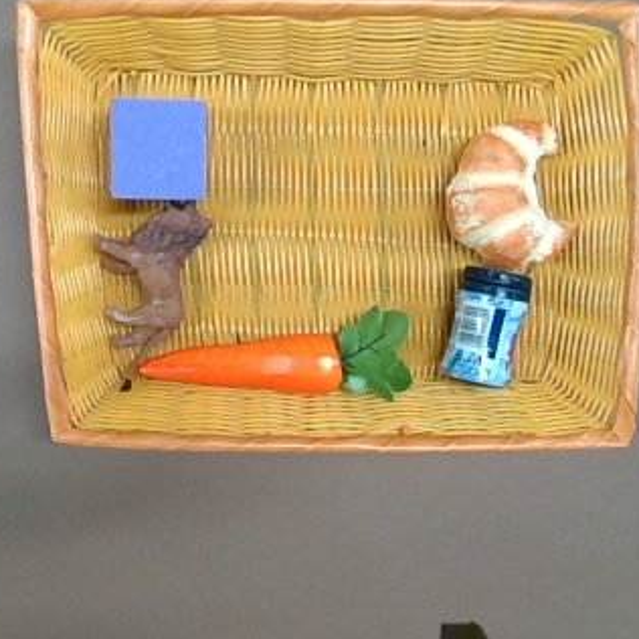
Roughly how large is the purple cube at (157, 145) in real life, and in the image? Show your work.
Actual size: about 6.0 cm
Opposite edges: (157, 100), (157, 199)
Size in the image = 199 - 100 = 99 px
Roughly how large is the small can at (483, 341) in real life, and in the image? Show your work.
Actual size: about 7.6 cm
Opposite edges: (474, 383), (499, 272)
Size in the image = sqrt((499 - 474)^2 + (383 - 272)^2) = 114 px
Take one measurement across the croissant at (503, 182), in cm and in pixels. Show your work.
Actual size: about 9.7 cm
Opposite edges: (493, 127), (519, 271)
Size in the image = sqrt((519 - 493)^2 + (271 - 127)^2) = 146 px
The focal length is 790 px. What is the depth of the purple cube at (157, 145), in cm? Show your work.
Distance from the camera = focal length * actual size / size in the image = 790 * 6.0 / 99 = 47.9 cm
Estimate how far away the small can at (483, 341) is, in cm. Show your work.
Distance from the camera = focal length * actual size / size in the image = 790 * 7.6 / 114 = 52.7 cm
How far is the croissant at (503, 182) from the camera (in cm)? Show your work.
Distance from the camera = focal length * actual size / size in the image = 790 * 9.7 / 146 = 52.5 cm
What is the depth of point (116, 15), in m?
0.47
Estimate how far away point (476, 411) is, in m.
0.55
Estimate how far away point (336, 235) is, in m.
0.56
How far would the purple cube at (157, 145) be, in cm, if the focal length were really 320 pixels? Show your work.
Distance from the camera = focal length * actual size / size in the image = 320 * 6.0 / 99 = 19.4 cm
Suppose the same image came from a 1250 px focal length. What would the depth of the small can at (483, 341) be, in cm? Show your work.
Distance from the camera = focal length * actual size / size in the image = 1250 * 7.6 / 114 = 83.3 cm
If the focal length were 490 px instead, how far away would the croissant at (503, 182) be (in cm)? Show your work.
Distance from the camera = focal length * actual size / size in the image = 490 * 9.7 / 146 = 32.6 cm
